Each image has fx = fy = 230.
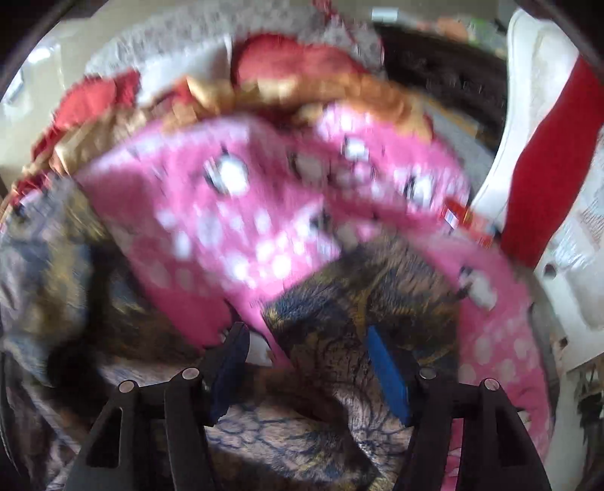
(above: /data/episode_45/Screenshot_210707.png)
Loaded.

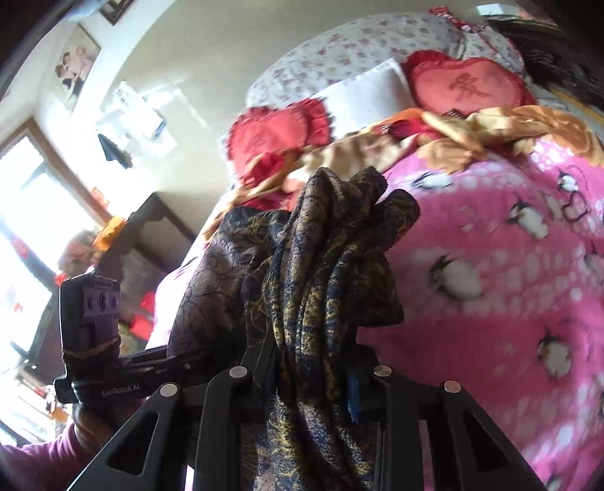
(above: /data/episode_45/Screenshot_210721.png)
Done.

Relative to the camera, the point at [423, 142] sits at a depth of 27.6 centimeters.
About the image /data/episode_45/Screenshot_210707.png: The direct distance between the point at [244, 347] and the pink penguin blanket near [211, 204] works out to 11.9 centimeters.
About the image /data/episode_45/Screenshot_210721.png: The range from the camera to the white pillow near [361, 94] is 52.2 centimeters.
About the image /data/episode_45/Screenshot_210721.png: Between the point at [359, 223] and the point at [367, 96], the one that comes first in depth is the point at [359, 223].
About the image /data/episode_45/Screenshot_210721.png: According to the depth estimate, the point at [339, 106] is 55.8 centimeters from the camera.
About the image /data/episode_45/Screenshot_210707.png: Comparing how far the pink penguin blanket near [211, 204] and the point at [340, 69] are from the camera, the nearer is the pink penguin blanket near [211, 204].
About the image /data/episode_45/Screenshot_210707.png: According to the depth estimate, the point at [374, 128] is 27.6 centimeters from the camera.
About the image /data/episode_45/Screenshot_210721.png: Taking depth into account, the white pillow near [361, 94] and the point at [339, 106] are 8.1 centimeters apart.
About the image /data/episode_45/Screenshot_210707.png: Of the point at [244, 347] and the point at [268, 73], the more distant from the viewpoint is the point at [268, 73].
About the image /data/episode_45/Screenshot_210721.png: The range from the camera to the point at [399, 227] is 10.8 centimeters.
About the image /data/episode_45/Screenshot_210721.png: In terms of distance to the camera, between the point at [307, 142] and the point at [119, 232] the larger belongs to the point at [119, 232].
